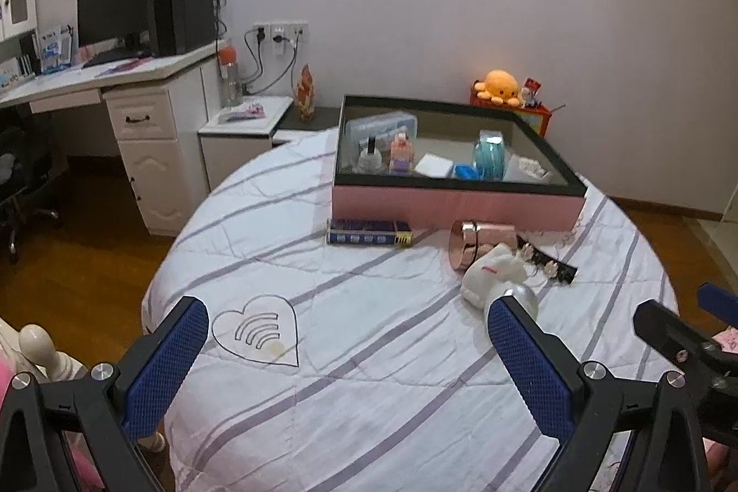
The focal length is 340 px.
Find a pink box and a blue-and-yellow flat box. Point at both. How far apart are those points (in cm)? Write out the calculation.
Pink box: at (455, 205), depth ≈ 31.9 cm
Blue-and-yellow flat box: at (368, 233), depth ≈ 31.1 cm
Gap in the image plane ≈ 9.0 cm
Depth gap = 31.9 - 31.1 = 0.8 cm
Straight-line distance = sqrt(gap in the image plane^2 + depth gap^2) = sqrt(9.0^2 + 0.8^2) = 9.0 cm
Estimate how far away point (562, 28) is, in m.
1.164
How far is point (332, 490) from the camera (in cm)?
13.8
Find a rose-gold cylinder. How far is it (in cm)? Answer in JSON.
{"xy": [482, 241], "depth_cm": 26.9}
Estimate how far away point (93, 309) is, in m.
0.980
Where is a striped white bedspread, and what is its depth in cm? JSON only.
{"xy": [353, 389], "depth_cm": 19.5}
